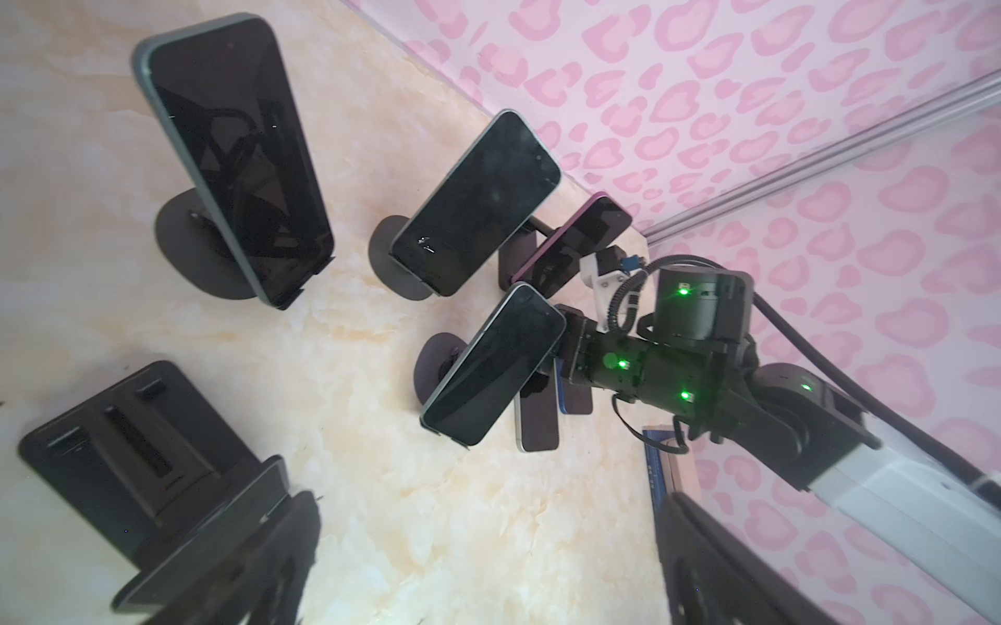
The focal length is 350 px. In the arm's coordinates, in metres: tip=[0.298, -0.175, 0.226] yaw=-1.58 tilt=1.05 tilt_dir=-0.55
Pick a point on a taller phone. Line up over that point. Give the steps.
Taller phone: at (210, 70)
Where the gripper would land: (275, 481)
Offset right in the image ≈ -0.089 m
Offset up in the image ≈ 0.166 m
Image right, in the arm's axes = (cos(yaw), sin(yaw)) = (cos(-1.58), sin(-1.58)) = (-0.009, -1.000)
Image up, in the arm's axes = (-sin(yaw), cos(yaw)) = (1.000, -0.009)
Move = offset right * image right + offset up * image up = -0.089 * (-0.009, -1.000) + 0.166 * (1.000, -0.009) = (0.167, 0.088) m
Goal = tip + move = (0.298, -0.175) + (0.167, 0.088) = (0.465, -0.087) m
Distance to move = sqrt(0.167^2 + 0.088^2) = 0.189 m
Lined up to begin with (within 0.02 m)? 0.189 >= 0.02, so no
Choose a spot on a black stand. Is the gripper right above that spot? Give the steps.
Black stand: at (189, 239)
Where the gripper would land: (275, 481)
Offset right in the image ≈ -0.083 m
Offset up in the image ≈ 0.147 m
Image right, in the arm's axes = (cos(yaw), sin(yaw)) = (cos(-1.58), sin(-1.58)) = (-0.009, -1.000)
Image up, in the arm's axes = (-sin(yaw), cos(yaw)) = (1.000, -0.009)
Move = offset right * image right + offset up * image up = -0.083 * (-0.009, -1.000) + 0.147 * (1.000, -0.009) = (0.148, 0.082) m
Goal = tip + move = (0.298, -0.175) + (0.148, 0.082) = (0.446, -0.093) m
Distance to move = sqrt(0.148^2 + 0.082^2) = 0.169 m
Lined up (within 0.02 m)? 0.169 >= 0.02, so no
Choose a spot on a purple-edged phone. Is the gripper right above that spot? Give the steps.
Purple-edged phone: at (599, 222)
Where the gripper would land: (275, 481)
Offset right in the image ≈ 0.241 m
Offset up in the image ≈ 0.239 m
Image right, in the arm's axes = (cos(yaw), sin(yaw)) = (cos(-1.58), sin(-1.58)) = (-0.009, -1.000)
Image up, in the arm's axes = (-sin(yaw), cos(yaw)) = (1.000, -0.009)
Move = offset right * image right + offset up * image up = 0.241 * (-0.009, -1.000) + 0.239 * (1.000, -0.009) = (0.237, -0.243) m
Goal = tip + move = (0.298, -0.175) + (0.237, -0.243) = (0.535, -0.418) m
Distance to move = sqrt(0.237^2 + (-0.243)^2) = 0.339 m
Lined up (within 0.02 m)? 0.339 >= 0.02, so no
